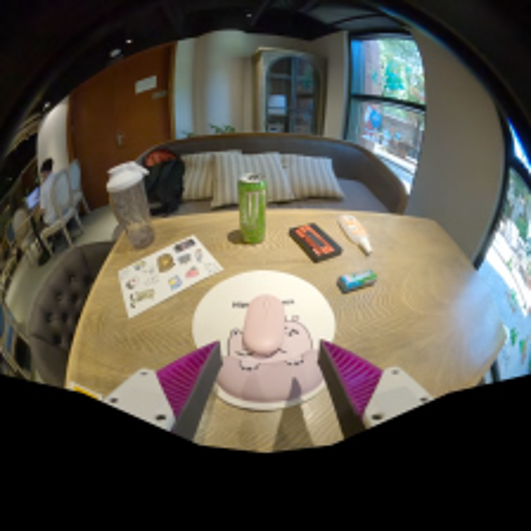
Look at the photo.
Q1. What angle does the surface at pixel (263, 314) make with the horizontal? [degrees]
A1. around 4°

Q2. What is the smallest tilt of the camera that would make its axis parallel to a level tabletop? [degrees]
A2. around 44°

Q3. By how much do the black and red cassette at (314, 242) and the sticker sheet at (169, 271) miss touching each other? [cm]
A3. around 17.6 cm

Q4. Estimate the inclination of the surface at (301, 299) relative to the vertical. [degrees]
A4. around 89°

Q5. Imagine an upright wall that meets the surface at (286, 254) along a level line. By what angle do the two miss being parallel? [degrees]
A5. around 90°

